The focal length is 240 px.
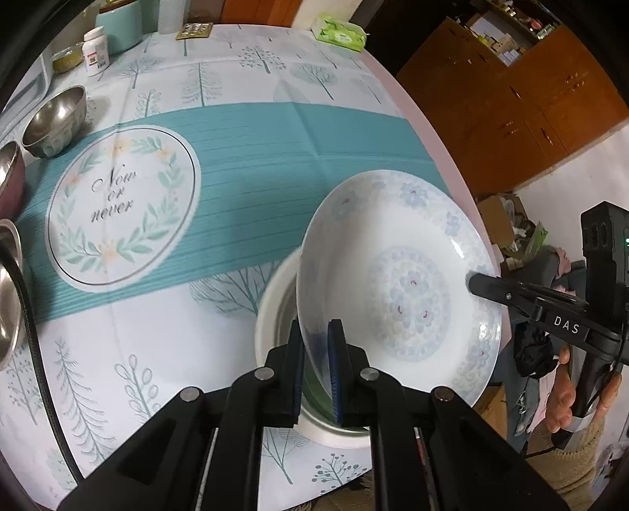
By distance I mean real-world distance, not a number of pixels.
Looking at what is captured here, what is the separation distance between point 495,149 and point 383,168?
152.1cm

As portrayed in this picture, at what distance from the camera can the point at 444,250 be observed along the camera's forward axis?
0.569 feet

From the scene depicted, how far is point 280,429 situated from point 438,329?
0.163 meters

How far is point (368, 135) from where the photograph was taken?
0.334 meters

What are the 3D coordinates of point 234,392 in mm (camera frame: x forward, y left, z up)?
(66, 25, -39)

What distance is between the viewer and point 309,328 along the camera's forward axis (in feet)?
0.368

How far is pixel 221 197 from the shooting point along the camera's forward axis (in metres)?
0.225

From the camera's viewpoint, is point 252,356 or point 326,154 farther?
point 326,154

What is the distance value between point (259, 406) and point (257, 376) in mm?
12

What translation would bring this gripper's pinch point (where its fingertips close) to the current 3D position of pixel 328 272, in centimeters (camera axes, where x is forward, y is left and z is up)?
(1.1, -0.9, 3.2)

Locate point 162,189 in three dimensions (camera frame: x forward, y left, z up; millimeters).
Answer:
(203, 153, 78)

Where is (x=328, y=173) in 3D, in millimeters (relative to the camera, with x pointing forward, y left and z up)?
(281, -20, 115)

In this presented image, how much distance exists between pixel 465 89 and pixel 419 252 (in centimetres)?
187.3

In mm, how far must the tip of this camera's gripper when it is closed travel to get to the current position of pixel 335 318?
17

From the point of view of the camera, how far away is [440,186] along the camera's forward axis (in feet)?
1.207

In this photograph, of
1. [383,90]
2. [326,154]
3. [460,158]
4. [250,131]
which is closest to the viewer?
[250,131]

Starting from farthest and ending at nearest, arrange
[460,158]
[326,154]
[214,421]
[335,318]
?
[460,158] > [326,154] > [335,318] > [214,421]

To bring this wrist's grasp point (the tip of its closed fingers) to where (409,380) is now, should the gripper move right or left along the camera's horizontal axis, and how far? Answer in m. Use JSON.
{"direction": "right", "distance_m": 0.066}

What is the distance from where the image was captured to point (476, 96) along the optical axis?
107.4cm

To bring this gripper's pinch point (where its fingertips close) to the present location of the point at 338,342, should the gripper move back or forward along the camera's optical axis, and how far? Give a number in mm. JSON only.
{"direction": "back", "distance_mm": 33}

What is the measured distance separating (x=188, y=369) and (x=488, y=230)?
62.80 inches

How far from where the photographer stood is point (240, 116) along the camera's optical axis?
260 mm

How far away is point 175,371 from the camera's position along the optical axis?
16.8 cm

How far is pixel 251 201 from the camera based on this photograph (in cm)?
23.5

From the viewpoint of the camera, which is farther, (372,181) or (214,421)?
(372,181)

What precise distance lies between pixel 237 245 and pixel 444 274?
183mm

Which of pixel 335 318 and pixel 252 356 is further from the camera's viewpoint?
pixel 252 356
